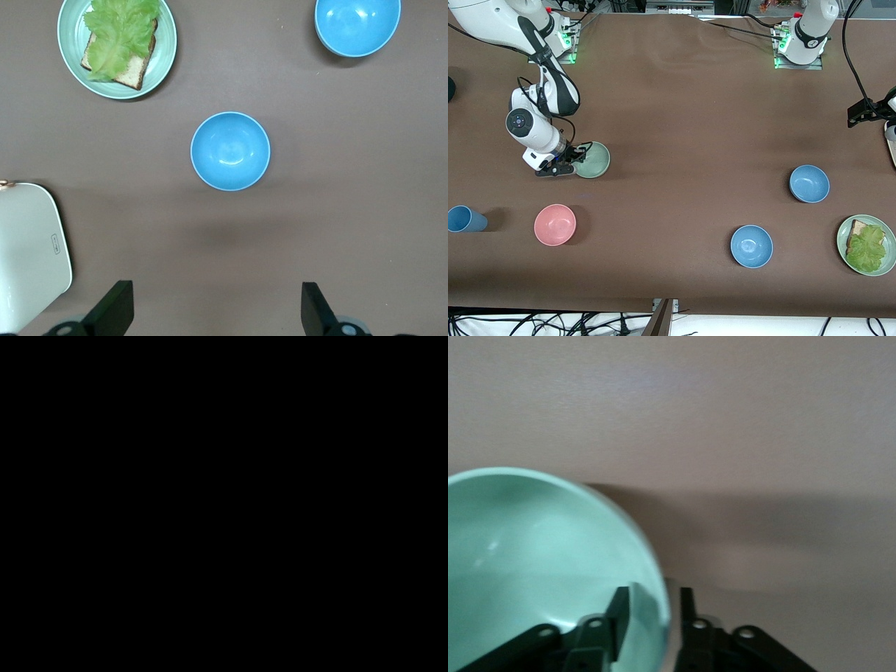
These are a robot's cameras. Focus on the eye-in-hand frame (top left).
Prompt: How big is the gap between the gripper tips and the white toaster @ (29,251), in inches? Roughly is fine. Return JSON.
Response: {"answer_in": 17}

Prompt: Starting from the current fingertip position, how should the arm move in the gripper frame to reach the green plate @ (165,59), in inches? Roughly is fine. Return JSON. Count left and up and forward as positive.
Response: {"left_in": 5, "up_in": 10, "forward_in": 14}

